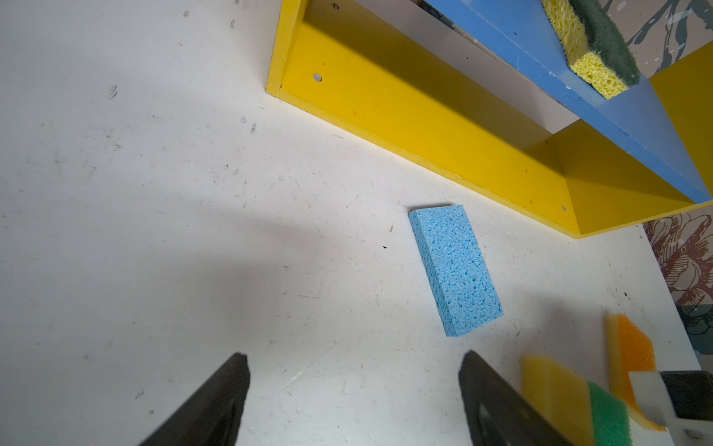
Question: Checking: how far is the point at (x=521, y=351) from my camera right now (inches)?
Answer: 11

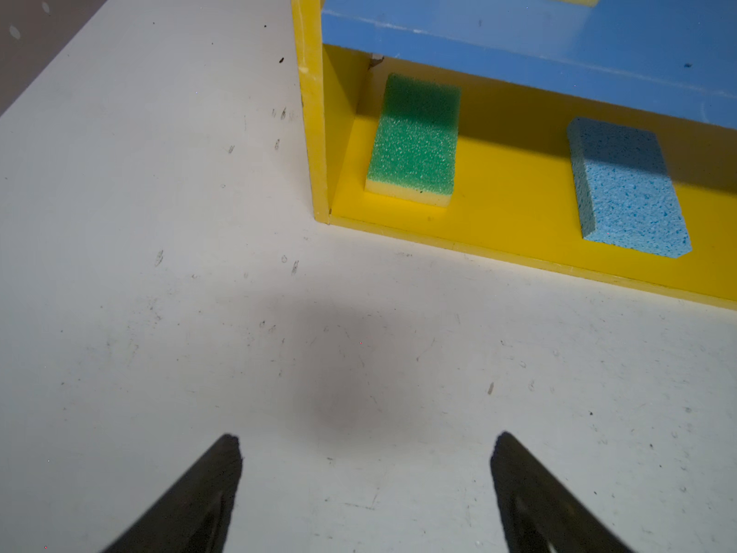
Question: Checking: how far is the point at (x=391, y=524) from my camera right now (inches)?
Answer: 7

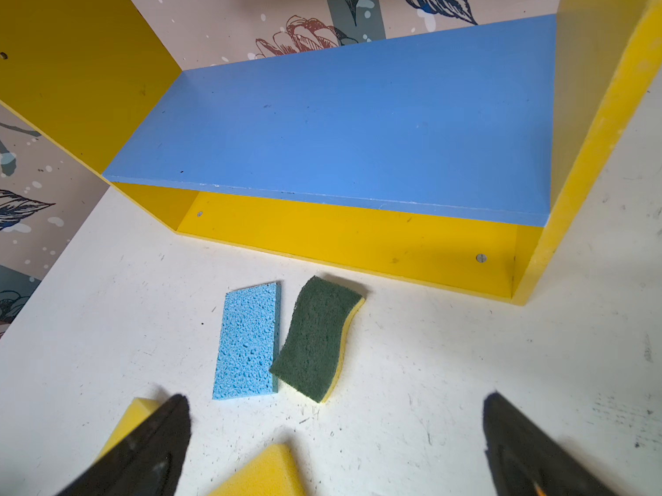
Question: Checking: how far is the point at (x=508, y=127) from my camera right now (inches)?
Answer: 8

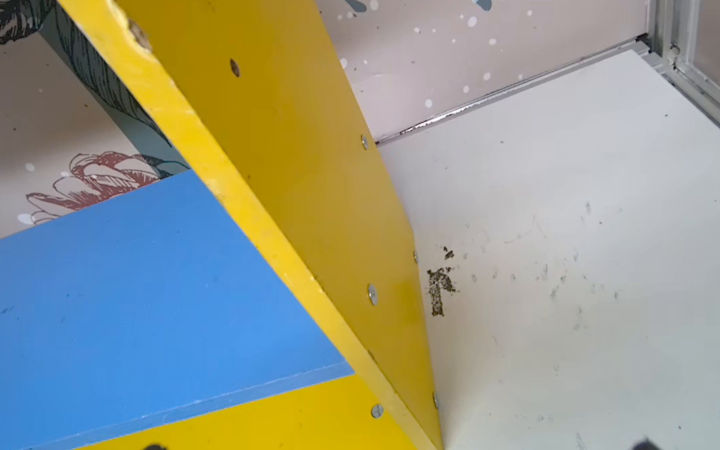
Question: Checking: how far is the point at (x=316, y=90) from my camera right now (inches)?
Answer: 10

